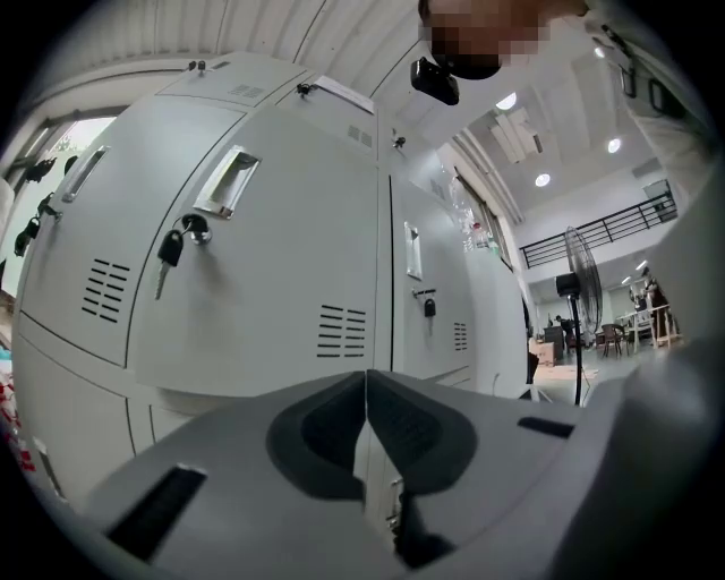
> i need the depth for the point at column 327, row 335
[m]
0.190 metres
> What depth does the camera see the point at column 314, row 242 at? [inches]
8.2 inches
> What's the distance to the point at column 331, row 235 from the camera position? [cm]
22.6 centimetres
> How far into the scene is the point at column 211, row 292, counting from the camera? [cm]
13.0 centimetres
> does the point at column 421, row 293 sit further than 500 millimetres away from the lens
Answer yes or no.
no
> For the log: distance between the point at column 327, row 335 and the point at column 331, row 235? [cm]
13.2 centimetres
